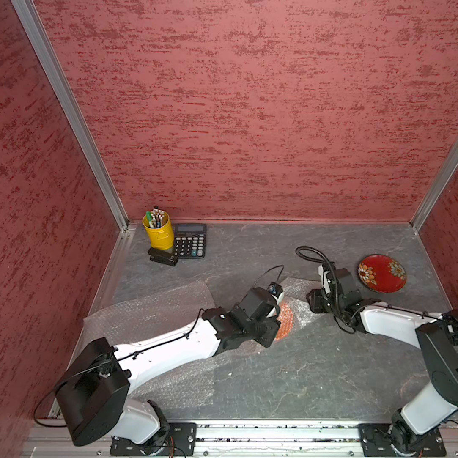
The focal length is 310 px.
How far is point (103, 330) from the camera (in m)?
0.927
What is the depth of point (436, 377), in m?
0.500
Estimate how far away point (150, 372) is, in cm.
47.7
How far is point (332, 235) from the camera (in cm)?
120.4
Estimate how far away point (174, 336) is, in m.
0.522
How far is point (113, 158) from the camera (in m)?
1.046
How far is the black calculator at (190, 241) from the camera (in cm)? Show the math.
Edge pixels: (172, 241), (207, 241)
Real span ≈ 12.8 cm
Apparent span = 207 − 172 = 35 px
Distance = focal length × real span ÷ apparent span = 310 × 12.8 ÷ 35 = 113.4 cm
